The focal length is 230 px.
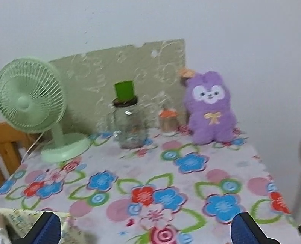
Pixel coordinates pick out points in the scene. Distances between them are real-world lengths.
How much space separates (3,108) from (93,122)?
32.6 cm

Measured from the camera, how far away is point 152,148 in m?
0.650

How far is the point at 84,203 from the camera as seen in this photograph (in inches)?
18.09

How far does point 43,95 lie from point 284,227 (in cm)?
59.9

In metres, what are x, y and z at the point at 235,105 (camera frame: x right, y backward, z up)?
(0.285, -0.743, 0.059)

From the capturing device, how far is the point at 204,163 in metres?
0.547

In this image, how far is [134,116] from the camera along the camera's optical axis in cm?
64.0

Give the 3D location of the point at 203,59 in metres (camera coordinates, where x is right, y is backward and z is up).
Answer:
(0.163, -0.698, 0.197)

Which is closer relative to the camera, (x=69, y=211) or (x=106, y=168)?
(x=69, y=211)

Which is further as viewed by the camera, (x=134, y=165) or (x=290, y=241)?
(x=134, y=165)

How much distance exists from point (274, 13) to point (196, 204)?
63.7cm

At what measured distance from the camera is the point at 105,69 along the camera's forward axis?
0.732 meters

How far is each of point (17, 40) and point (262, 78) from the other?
84.9 centimetres

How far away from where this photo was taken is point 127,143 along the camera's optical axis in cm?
66.0

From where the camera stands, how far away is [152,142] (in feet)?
2.245

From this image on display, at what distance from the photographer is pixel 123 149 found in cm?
66.7

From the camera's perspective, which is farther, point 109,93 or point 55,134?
point 109,93

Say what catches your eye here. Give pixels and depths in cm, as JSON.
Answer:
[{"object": "purple plush bunny", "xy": [209, 109], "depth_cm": 62.5}]
